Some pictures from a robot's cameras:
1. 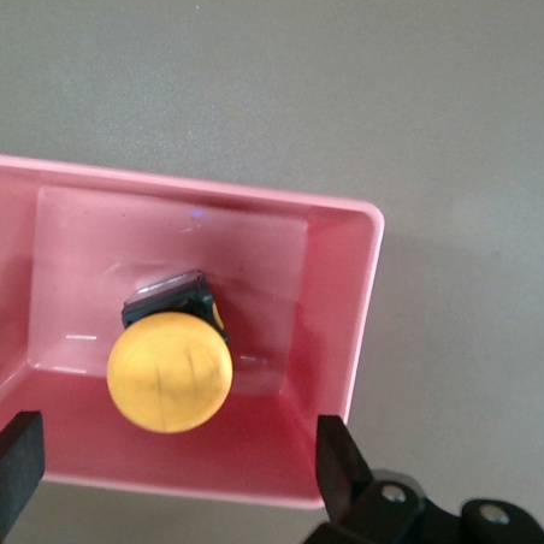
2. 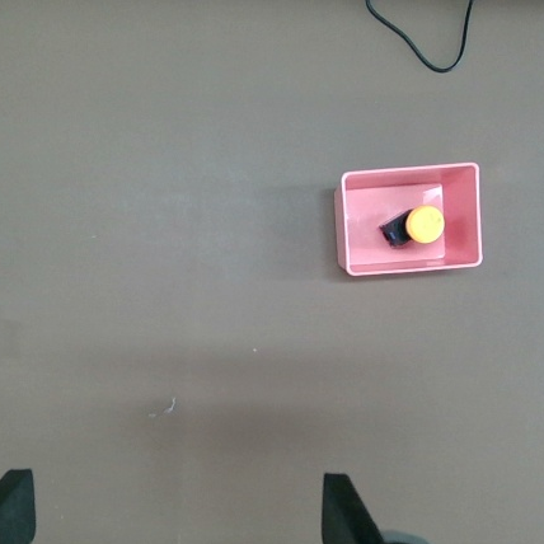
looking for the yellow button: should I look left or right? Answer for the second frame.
right
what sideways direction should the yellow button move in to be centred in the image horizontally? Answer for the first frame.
right
